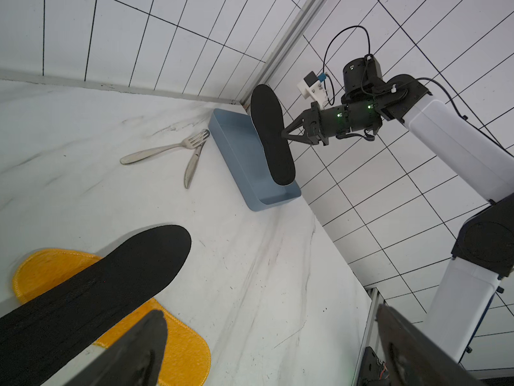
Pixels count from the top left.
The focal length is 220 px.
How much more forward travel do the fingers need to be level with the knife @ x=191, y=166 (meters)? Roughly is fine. approximately 0.36 m
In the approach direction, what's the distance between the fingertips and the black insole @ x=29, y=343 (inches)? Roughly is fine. approximately 2 in
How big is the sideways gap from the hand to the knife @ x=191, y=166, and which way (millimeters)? 151 mm to the left
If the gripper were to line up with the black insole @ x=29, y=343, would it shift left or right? left
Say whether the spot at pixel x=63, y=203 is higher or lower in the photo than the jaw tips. higher
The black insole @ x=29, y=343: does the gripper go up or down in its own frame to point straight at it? down
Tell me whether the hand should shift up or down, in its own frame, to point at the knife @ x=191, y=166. down
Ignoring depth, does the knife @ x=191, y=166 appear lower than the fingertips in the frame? no
